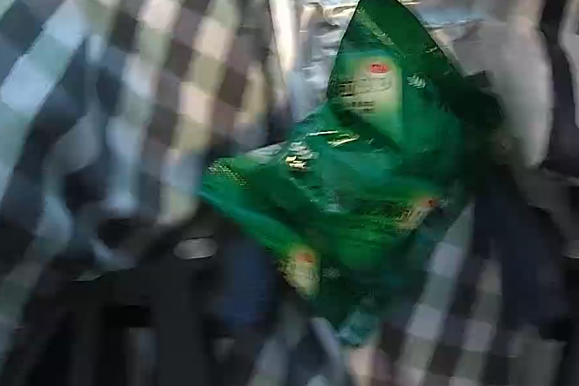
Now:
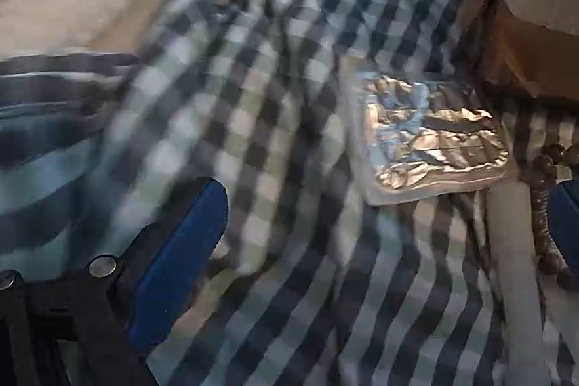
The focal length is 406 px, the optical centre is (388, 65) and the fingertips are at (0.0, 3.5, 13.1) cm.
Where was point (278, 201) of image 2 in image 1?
[210, 126]
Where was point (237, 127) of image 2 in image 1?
[152, 19]
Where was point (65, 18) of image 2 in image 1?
out of view
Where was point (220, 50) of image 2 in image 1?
out of view
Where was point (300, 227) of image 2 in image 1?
[241, 156]
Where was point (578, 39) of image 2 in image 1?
out of view
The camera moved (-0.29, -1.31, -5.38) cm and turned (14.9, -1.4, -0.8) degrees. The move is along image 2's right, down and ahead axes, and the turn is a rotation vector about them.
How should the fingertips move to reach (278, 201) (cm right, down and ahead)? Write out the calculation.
In image 1: (210, 126)
Lens distortion: large, but it has little effect on this depth
With the camera's turn undone = (210, 126) rotated by (-14.9, 1.4, 0.8) degrees = (207, 237)
Parallax in x = 207 - 278 = -71 px
Pixels from centre = 207 - 388 = -181 px
Depth = (focal length * move right - pixels from centre * move ahead) / parallax = (406 * (-0.29) - (-181) * (-5.38)) / (-71) = (-117.74 - 973.78) / (-71) = -1091.52 / (-71) = 15.4 cm
Right of the camera ≈ -4.5 cm
Down from the camera ≈ 5.5 cm
From the fingertips = (right, down, depth) - fingertips = (-4.5, 5.5, 15.4) - (0.0, 3.5, 13.1) = (-4.5, 2.0, 2.3) cm
Would the fingertips close on that exact spot? no
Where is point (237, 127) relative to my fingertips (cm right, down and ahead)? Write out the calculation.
In image 1: (152, 19)
Lens distortion: too large to triangulate
Depth by eye ≈ 15.6 cm
Right of the camera ≈ -6.2 cm
Down from the camera ≈ 2.5 cm
From the fingertips = (right, down, depth) - fingertips = (-6.2, 2.5, 15.6) - (0.0, 3.5, 13.1) = (-6.2, -1.0, 2.5) cm
Would the fingertips close on that exact spot? no
